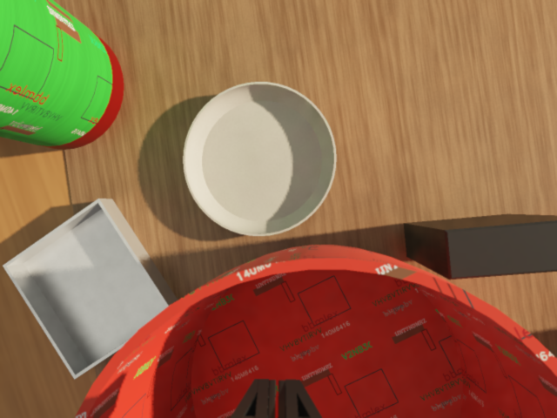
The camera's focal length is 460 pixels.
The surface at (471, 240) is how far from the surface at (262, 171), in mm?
118 millimetres
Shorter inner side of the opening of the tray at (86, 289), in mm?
61 millimetres
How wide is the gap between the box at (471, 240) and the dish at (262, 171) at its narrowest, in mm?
43 millimetres
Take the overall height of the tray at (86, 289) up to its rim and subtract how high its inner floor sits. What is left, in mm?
14 millimetres
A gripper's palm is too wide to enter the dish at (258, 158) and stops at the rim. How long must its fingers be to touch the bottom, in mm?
11 millimetres
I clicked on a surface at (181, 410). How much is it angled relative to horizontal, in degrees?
85 degrees
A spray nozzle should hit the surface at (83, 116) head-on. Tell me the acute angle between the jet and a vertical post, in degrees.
90 degrees
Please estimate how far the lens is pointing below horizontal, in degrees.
85 degrees
